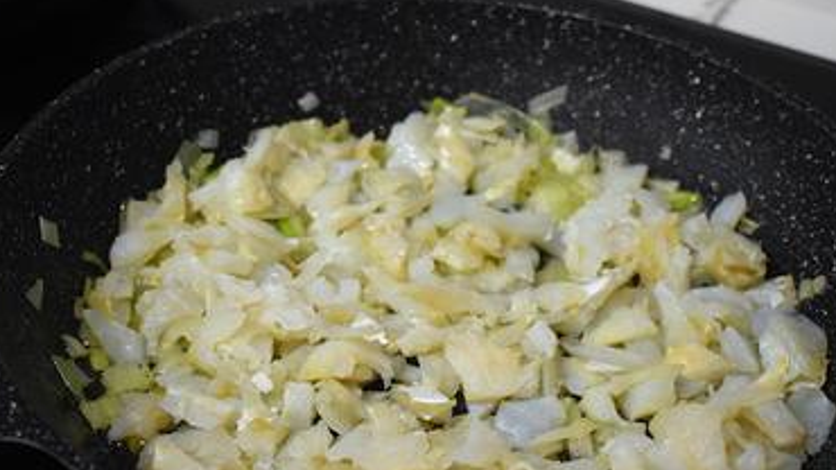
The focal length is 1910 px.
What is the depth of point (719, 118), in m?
0.583
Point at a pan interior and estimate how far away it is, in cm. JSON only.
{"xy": [511, 68], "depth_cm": 60.3}
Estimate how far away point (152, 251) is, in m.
0.553
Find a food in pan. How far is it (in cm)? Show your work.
Position in the image: (450, 349)
Endpoints: (77, 308), (830, 403)
Apparent size = sqrt((830 - 77)**2 + (403 - 308)**2) = 759 px
Real size ~ 21.0 cm
Distance from the camera = focal length * real size / apparent size = 1910 * 21.0 / 759 = 52.8 cm
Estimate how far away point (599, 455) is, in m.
0.507
